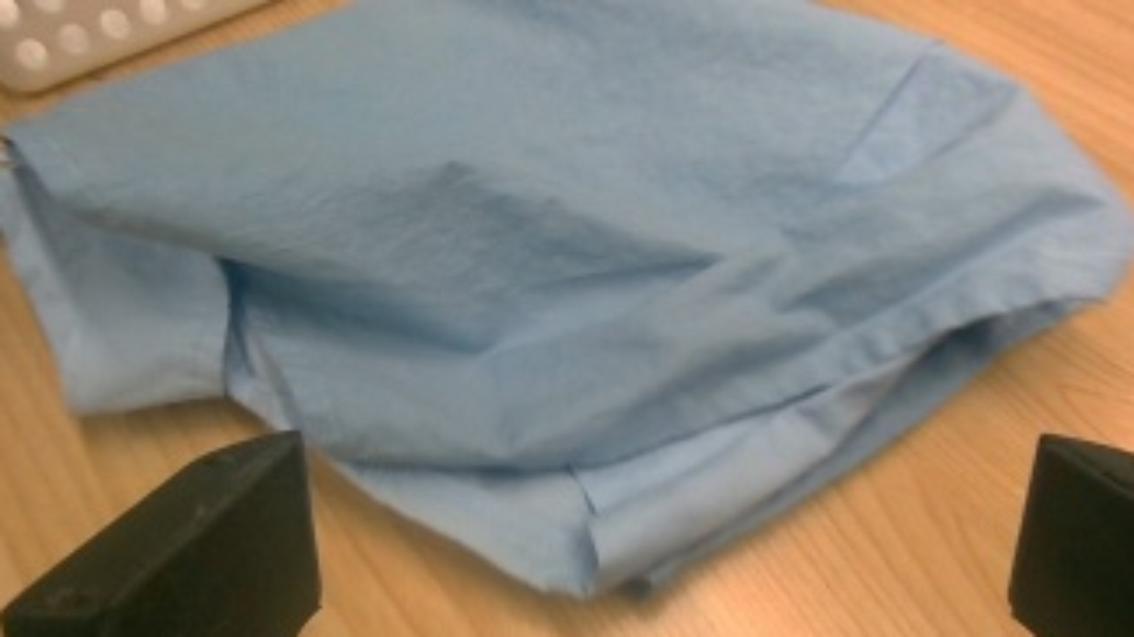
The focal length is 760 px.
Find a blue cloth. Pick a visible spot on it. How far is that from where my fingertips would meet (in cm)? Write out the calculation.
Where the fingertips would meet: at (653, 463), depth ≈ 11.2 cm
Blue cloth: at (596, 253), depth ≈ 18.5 cm
Ahead = object depth − fingertip depth = 18.5 − 11.2 = 7.3 cm
Right of the fingertips ≈ -0.8 cm
Down from the fingertips ≈ -4.7 cm
Straight-line distance = √(ahead² + right² + down²) = √(7.3² + (-0.8)² + (-4.7)²) = 8.7 cm
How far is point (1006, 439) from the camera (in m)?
0.185
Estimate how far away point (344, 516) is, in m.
0.177
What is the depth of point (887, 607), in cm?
16.3
